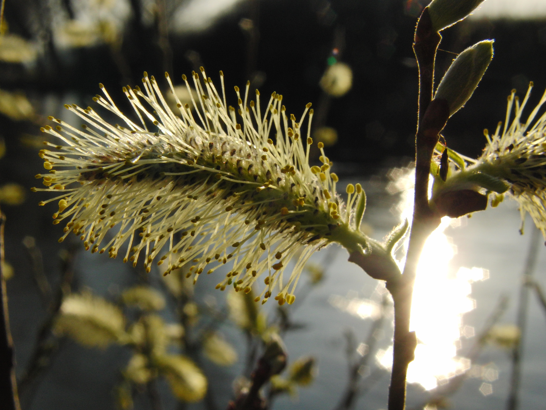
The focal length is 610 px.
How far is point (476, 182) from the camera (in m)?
0.075
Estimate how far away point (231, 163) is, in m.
0.084
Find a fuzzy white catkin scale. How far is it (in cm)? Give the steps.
Position in the image: (198, 187)
Edge pixels: (42, 154), (364, 239)
Size in pixels = √((364 - 42)² + (239 - 154)²) = 333 px
Actual size ≈ 4.7 cm
Distance from the camera = focal length × actual size / size in pixels = 610 × 4.7 / 333 = 8.6 cm
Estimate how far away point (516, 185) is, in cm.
8.2
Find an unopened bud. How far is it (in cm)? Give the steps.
Position in the image: (465, 75)
Edge pixels: (449, 116), (488, 40)
Size in pixels = √((488 - 449)² + (116 - 40)²) = 85 px
Actual size ≈ 1.0 cm
Distance from the camera = focal length × actual size / size in pixels = 610 × 1.0 / 85 = 7.2 cm
